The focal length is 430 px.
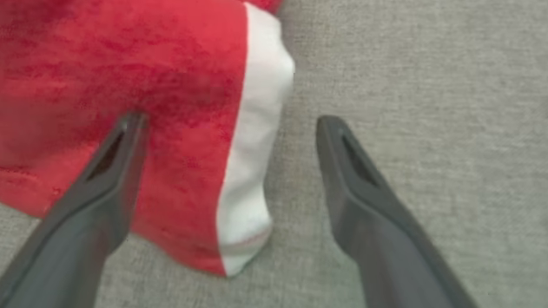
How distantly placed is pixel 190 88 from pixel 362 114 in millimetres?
66

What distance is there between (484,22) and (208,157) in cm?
11.9

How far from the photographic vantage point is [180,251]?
4.55 inches

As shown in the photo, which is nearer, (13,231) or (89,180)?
(89,180)

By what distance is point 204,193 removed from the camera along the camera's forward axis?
10.3 cm

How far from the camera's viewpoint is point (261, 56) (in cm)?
9.1

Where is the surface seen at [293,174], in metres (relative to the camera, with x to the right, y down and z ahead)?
(0.006, 0.006, 0.131)

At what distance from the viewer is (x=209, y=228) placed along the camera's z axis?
105 millimetres

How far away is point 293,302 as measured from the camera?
111 millimetres

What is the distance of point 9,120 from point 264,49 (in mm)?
75

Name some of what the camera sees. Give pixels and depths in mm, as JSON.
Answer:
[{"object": "garment", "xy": [73, 37], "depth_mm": 94}]

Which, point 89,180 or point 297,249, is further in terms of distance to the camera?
point 297,249

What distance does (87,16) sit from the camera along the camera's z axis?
92 millimetres

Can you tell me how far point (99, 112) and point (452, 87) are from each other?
10.9cm

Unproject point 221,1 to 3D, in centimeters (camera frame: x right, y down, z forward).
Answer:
(-1.2, -3.5, 9.4)

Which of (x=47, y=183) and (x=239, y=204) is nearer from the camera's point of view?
(x=239, y=204)

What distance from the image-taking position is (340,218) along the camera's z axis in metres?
0.088

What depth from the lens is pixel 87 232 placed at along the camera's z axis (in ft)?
0.244
